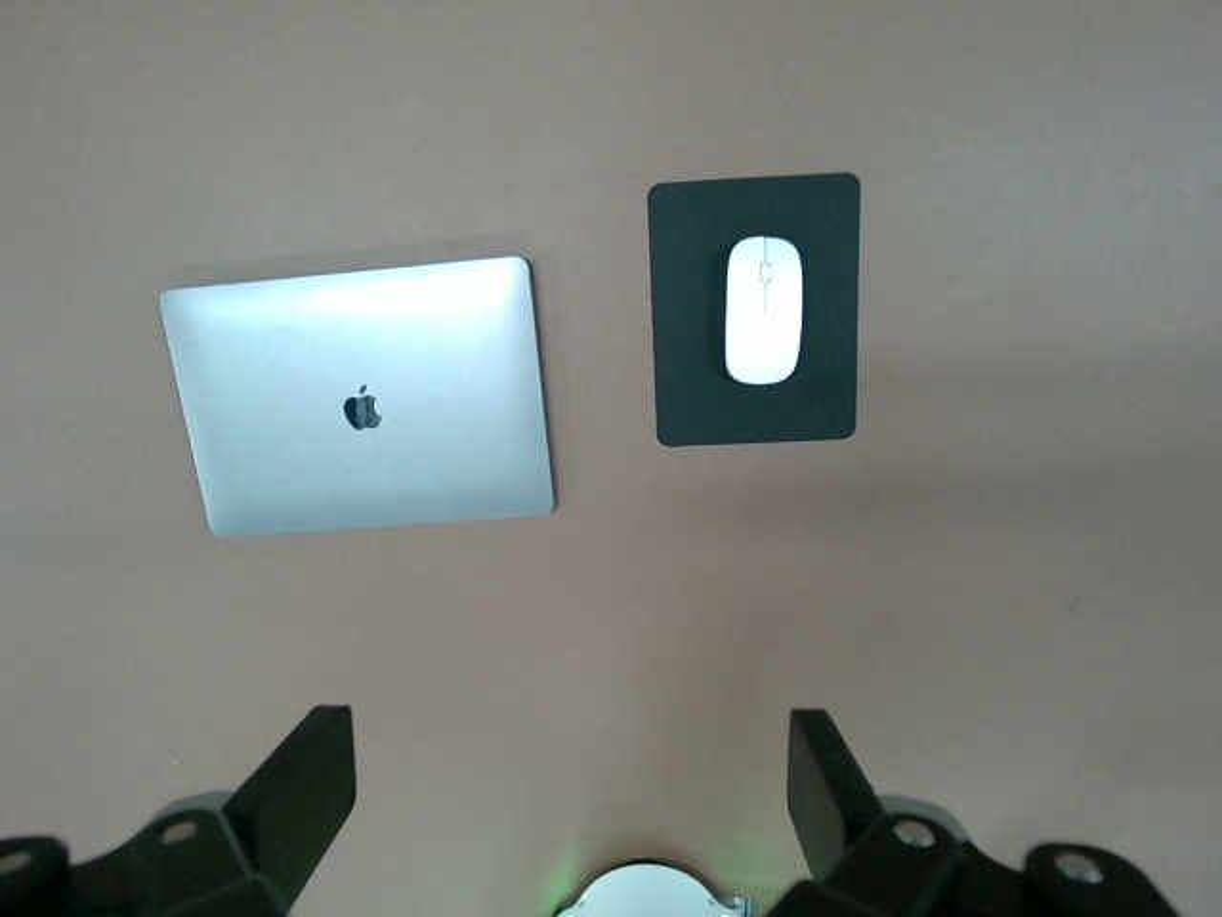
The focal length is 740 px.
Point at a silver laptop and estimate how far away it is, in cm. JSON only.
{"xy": [363, 400], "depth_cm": 61.0}
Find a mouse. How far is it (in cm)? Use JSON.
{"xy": [766, 262], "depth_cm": 56.1}
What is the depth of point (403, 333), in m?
0.60
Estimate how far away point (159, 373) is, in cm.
61.8
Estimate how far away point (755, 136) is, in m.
0.56
